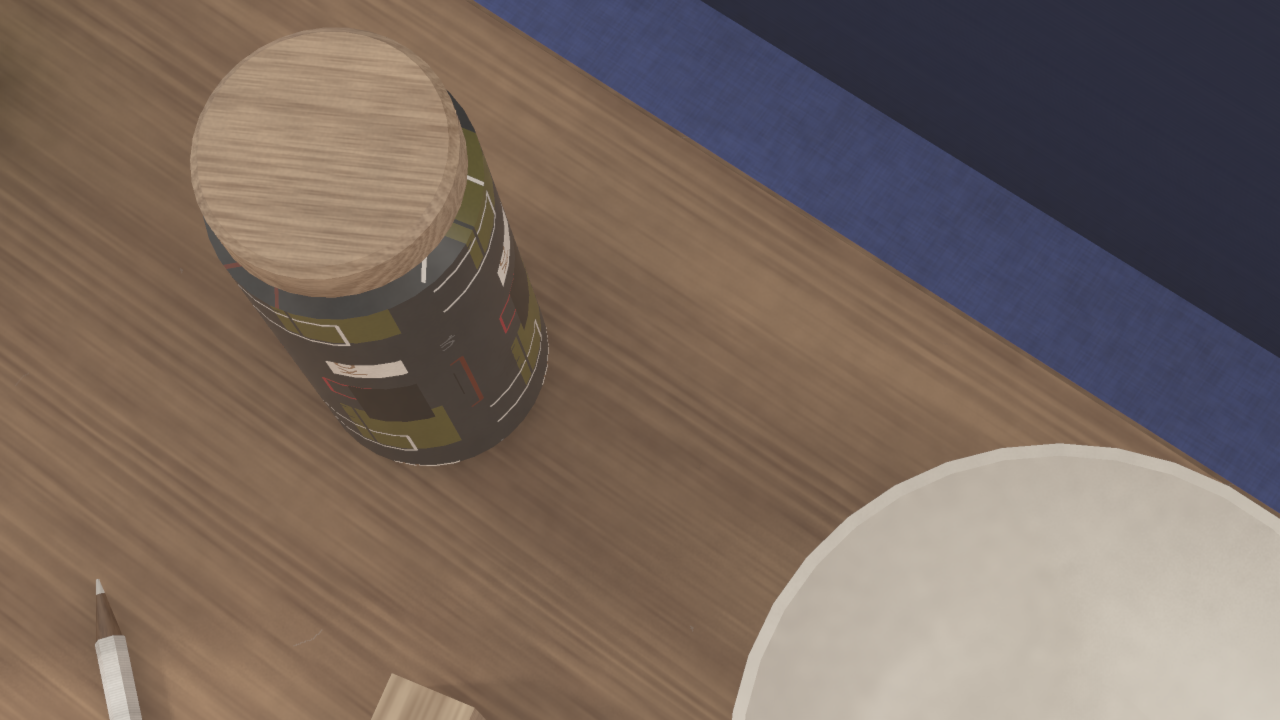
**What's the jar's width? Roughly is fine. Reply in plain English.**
A gripper closing on the jar needs an opening of about 0.06 m.

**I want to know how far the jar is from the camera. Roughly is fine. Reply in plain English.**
From where the picture was taken, the jar is about 0.45 m away.

